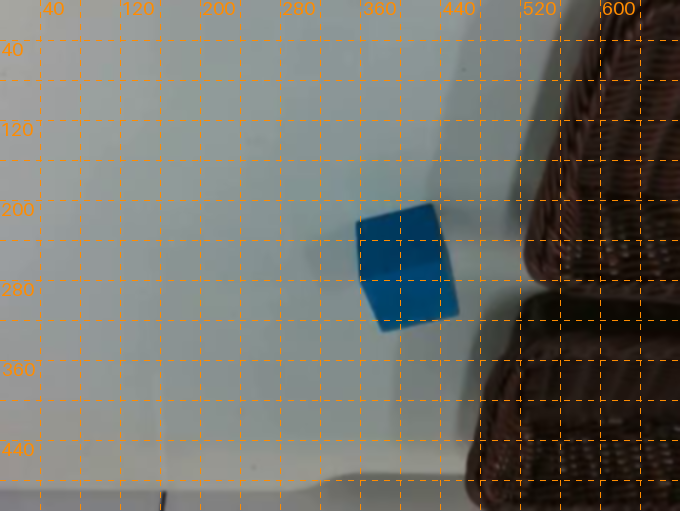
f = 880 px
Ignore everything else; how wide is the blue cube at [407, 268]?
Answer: I'd put it at 5.2 centimeters.
